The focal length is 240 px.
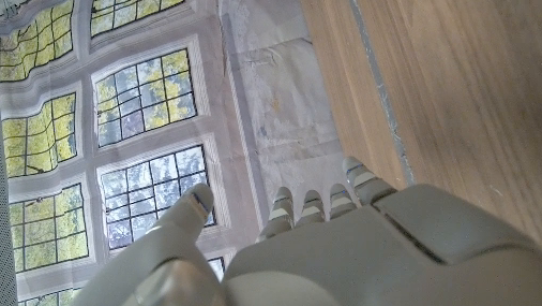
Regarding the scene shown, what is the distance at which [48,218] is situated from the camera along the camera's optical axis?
631 millimetres

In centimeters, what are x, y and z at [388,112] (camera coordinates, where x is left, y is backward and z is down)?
(-13.0, -27.0, -4.1)

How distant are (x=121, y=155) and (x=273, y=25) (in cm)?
47.6

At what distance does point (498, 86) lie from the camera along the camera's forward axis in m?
0.132

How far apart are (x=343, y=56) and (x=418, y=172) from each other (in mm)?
208

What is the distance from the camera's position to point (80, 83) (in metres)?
0.651

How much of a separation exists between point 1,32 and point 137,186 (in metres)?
0.723

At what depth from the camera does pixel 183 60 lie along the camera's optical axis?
598 mm

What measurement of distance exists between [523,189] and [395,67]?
13.7 cm

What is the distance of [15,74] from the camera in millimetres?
732

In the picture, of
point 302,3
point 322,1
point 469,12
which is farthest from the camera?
point 302,3

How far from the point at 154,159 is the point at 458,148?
0.571 meters

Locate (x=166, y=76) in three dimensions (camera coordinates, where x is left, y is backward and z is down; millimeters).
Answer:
(260, -596, -173)

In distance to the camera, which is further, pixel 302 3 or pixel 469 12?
pixel 302 3

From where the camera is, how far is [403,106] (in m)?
0.235

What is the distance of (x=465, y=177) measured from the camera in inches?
6.82

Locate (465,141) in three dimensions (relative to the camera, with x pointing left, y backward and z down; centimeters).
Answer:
(-13.2, -16.5, -0.7)

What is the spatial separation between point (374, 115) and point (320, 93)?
26.0 centimetres

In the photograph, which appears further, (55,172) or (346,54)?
(55,172)

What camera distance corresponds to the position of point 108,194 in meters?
0.576

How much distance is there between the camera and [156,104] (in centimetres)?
58.8

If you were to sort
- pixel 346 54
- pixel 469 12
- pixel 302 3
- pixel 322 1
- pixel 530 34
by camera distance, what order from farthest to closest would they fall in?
pixel 302 3 → pixel 322 1 → pixel 346 54 → pixel 469 12 → pixel 530 34

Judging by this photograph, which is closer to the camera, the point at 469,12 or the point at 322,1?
the point at 469,12
